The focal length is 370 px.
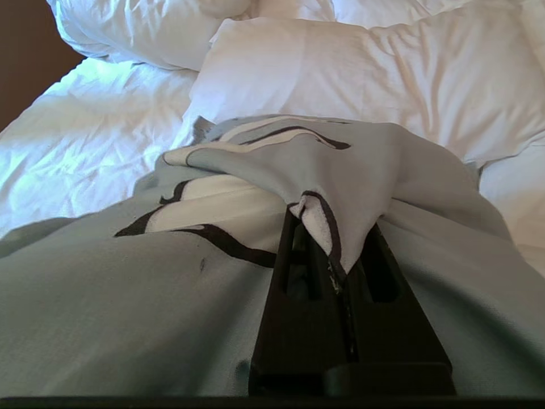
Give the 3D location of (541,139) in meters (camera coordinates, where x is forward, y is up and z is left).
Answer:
(0.583, 0.111, -0.458)

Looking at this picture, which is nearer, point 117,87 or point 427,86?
point 427,86

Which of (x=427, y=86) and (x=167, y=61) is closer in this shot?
(x=427, y=86)

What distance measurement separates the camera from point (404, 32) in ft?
2.385

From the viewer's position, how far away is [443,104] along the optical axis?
65.0cm

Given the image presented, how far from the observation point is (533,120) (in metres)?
0.592

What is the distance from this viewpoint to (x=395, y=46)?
0.706 m

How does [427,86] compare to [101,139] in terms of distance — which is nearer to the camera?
[427,86]

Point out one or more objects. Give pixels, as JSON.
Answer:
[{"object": "penguin pillow", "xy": [105, 296]}]

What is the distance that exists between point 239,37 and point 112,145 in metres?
0.374

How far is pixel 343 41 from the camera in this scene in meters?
0.726

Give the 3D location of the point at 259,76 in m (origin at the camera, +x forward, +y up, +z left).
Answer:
(0.722, 0.251, 0.025)

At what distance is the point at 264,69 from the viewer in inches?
28.44

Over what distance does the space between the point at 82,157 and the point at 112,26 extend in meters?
0.332

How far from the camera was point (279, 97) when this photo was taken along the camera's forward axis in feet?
2.303

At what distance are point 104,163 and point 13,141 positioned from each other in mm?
252

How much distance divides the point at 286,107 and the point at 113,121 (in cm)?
45.5

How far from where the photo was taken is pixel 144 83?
99.7cm
